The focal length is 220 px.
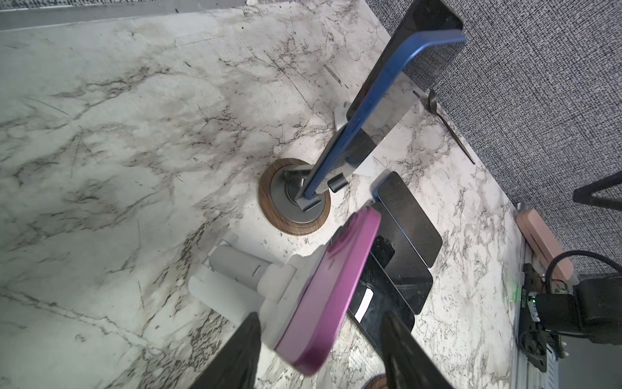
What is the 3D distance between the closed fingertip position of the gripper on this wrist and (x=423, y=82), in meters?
0.140

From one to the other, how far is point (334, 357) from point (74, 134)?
311mm

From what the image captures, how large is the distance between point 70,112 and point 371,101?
0.257m

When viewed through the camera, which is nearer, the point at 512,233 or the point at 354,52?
the point at 354,52

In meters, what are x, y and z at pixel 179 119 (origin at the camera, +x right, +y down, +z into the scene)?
(-0.151, -0.081, 0.233)

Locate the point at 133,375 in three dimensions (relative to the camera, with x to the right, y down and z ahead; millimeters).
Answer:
(-137, 120, 159)

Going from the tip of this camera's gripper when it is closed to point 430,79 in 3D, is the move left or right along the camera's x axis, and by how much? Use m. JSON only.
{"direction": "right", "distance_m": 0.071}

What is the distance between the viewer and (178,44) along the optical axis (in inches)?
10.23

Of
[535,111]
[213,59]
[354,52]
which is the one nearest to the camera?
[213,59]

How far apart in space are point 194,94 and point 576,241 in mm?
960

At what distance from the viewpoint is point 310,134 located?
31.6 cm

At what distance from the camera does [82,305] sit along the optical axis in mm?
158

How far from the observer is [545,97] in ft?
1.640

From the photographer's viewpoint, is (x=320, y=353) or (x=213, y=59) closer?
(x=320, y=353)

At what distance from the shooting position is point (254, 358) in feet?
0.278

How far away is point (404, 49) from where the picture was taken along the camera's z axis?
0.319 feet

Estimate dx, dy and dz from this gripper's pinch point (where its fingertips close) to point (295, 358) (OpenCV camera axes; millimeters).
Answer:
(-8, 0, -19)

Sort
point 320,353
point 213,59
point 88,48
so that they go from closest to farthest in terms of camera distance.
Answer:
1. point 320,353
2. point 88,48
3. point 213,59

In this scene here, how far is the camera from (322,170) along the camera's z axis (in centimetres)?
16.7

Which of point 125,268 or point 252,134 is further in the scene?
point 252,134

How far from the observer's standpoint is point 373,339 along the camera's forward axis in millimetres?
251

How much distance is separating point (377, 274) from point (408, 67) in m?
0.237

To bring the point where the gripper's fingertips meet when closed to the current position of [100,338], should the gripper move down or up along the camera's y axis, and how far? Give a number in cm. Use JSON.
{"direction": "down", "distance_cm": 4.3}

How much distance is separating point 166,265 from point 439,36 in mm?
243

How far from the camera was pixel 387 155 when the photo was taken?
38.9cm

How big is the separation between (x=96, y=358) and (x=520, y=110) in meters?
0.817

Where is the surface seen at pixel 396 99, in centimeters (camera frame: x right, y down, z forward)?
(4.5, -5.5, 12.8)
